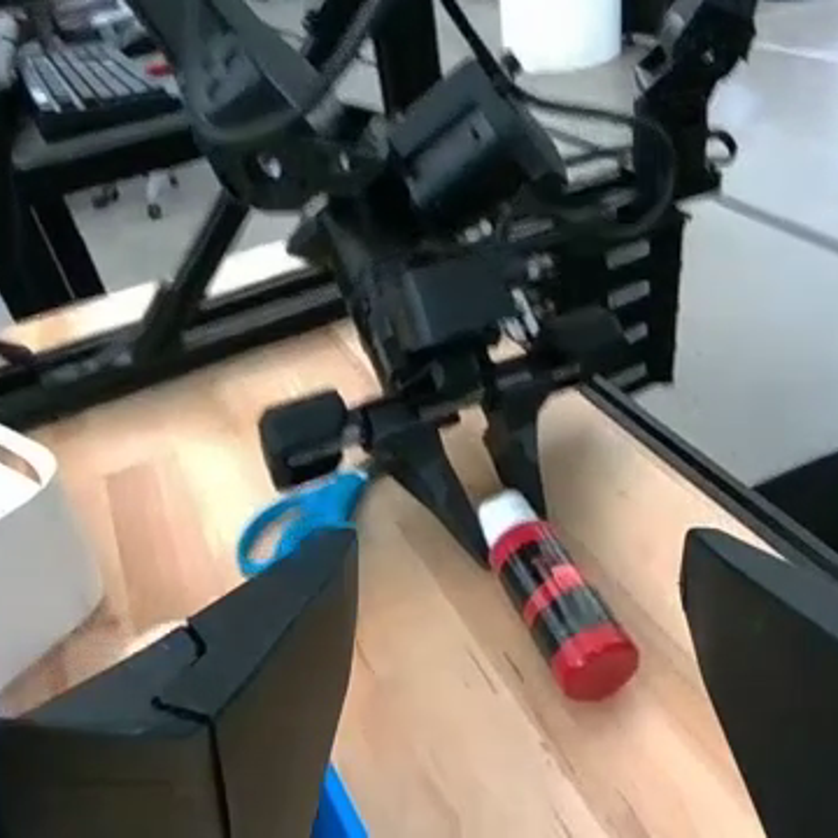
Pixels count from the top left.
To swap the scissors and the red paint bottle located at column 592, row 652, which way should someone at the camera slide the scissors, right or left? right
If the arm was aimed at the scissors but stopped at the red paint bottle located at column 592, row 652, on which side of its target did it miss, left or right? right
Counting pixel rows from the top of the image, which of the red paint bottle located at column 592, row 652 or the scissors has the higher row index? the red paint bottle
